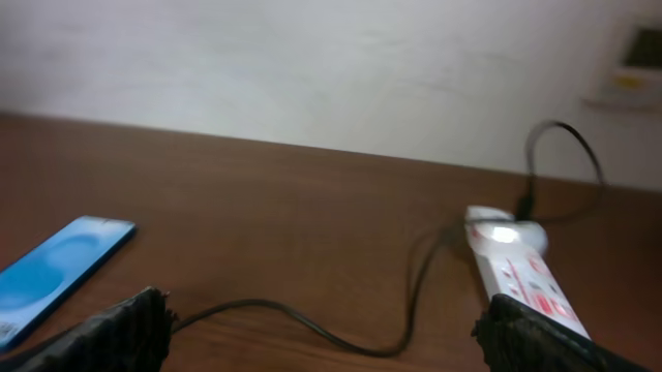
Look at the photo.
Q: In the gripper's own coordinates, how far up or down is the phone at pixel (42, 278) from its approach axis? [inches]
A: Shift 5 in down.
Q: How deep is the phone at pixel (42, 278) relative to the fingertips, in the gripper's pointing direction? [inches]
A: Close to 7 in.
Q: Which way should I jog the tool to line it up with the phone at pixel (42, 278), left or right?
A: The phone at pixel (42, 278)? left.
